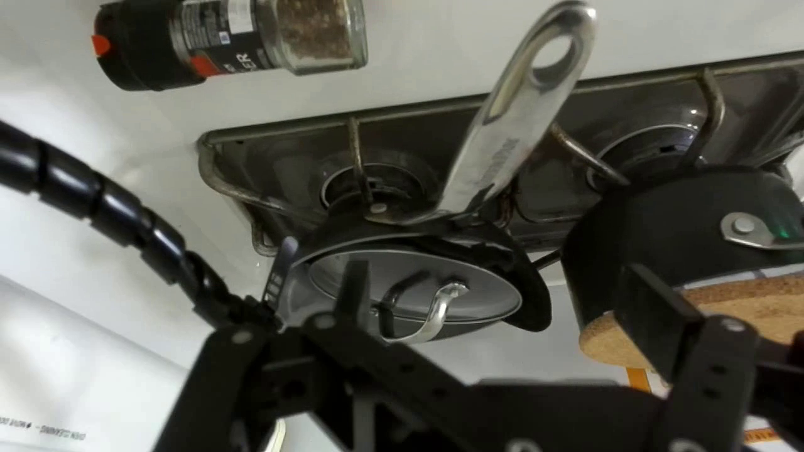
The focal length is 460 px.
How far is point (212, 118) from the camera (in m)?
0.289
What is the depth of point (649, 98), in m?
0.307
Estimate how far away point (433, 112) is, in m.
0.295
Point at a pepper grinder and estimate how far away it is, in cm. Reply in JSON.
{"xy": [229, 41], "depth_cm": 20.7}
